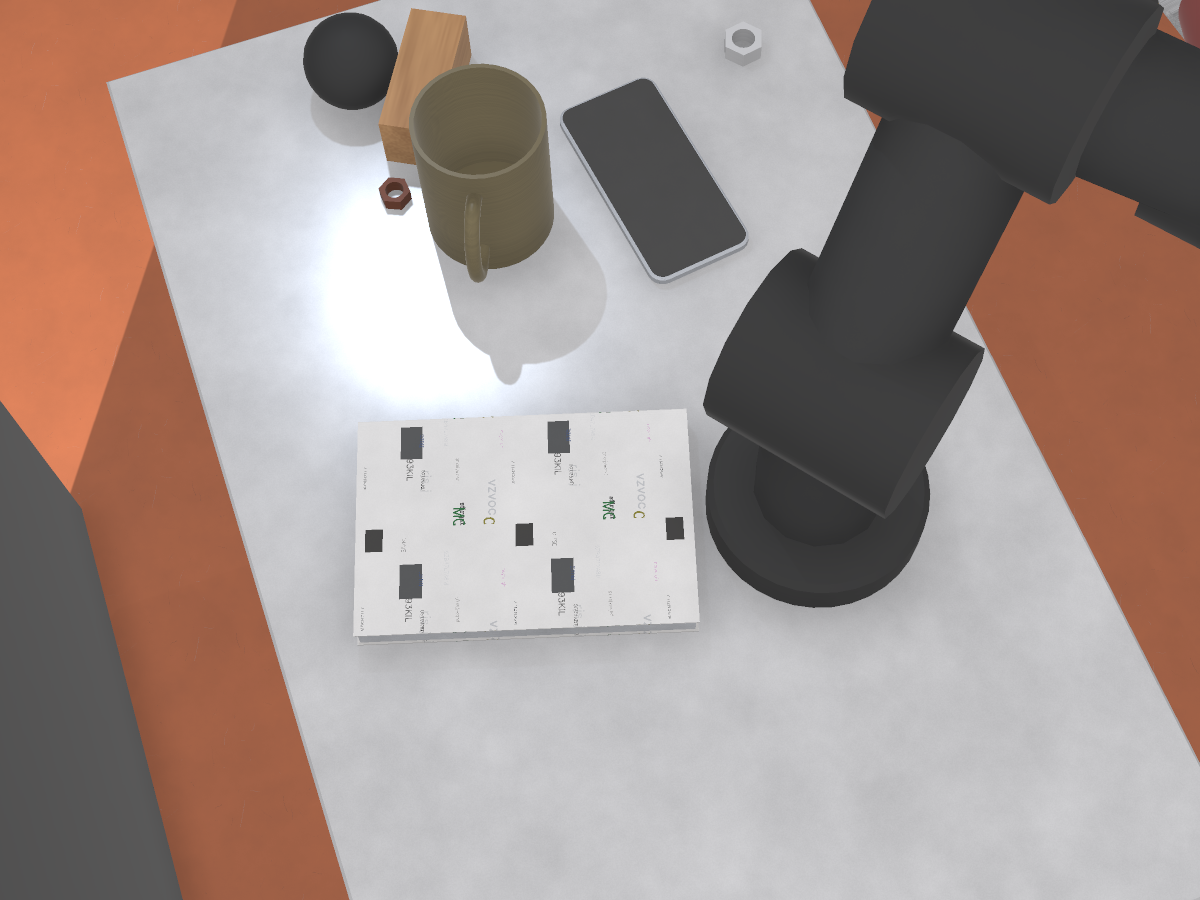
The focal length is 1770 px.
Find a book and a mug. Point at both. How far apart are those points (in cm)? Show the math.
Book: at (524, 527), depth ≈ 111.0 cm
Mug: at (481, 140), depth ≈ 121.5 cm
Difference across the image ≈ 26.3 cm
Depth difference = 121.5 − 111.0 = 10.5 cm
Straight-line distance = √(difference across the image² + depth difference²) = √(26.3² + 10.5²) = 28.3 cm
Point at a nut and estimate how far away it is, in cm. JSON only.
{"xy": [392, 186], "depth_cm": 123.1}
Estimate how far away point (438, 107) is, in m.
1.16
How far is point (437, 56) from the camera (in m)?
1.23
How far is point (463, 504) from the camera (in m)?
1.12
